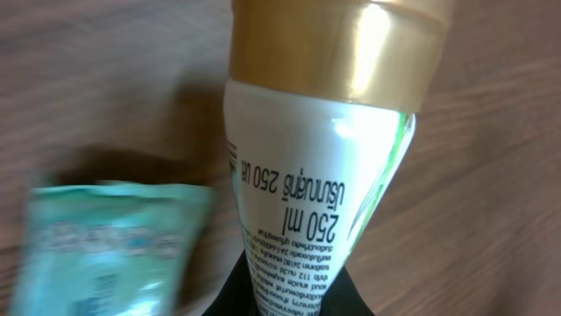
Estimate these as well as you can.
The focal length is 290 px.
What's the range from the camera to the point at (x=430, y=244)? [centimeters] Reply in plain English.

The depth of the point at (x=430, y=244) is 25.7 cm.

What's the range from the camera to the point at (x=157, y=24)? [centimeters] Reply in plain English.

The depth of the point at (x=157, y=24) is 15.5 cm.

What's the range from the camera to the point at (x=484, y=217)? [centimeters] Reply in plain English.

The depth of the point at (x=484, y=217) is 27.9 cm.

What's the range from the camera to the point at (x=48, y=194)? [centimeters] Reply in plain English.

The depth of the point at (x=48, y=194) is 13.2 cm.

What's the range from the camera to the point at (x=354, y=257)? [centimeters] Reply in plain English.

The depth of the point at (x=354, y=257) is 22.7 cm.

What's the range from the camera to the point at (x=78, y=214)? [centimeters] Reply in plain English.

The depth of the point at (x=78, y=214) is 13.3 cm.

